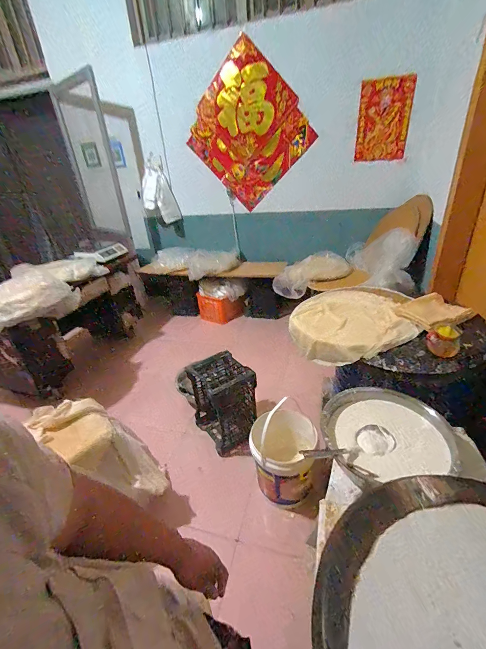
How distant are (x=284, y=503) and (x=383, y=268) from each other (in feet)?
6.319

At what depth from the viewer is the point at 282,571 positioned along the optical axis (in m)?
1.225

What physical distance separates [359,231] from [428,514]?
249.8cm

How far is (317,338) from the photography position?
49.84 inches

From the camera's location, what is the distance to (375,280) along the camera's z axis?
2543mm

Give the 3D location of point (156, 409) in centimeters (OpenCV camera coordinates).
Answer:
(-57.8, 56.8, 202.5)

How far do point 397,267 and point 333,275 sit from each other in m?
0.519

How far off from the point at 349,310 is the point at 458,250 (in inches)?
42.24

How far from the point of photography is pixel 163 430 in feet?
6.369

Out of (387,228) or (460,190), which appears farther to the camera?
(387,228)

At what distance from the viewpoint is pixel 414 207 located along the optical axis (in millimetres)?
2228

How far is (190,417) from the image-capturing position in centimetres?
194.3

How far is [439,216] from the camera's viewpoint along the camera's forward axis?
201.4 cm

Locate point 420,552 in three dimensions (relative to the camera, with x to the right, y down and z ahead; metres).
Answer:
(0.294, 0.377, 0.500)

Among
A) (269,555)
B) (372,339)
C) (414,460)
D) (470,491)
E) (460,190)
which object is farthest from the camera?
(460,190)

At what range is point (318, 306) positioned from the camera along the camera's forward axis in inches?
56.84

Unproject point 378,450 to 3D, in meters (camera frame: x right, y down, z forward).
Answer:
(0.419, 0.391, 0.932)

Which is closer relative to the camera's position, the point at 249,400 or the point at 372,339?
the point at 372,339

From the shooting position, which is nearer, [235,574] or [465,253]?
[235,574]

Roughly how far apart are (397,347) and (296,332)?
0.414m

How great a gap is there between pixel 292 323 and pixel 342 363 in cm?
29.5

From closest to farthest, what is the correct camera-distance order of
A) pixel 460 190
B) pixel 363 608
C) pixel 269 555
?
pixel 363 608 < pixel 269 555 < pixel 460 190

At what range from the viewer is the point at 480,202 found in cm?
170.3
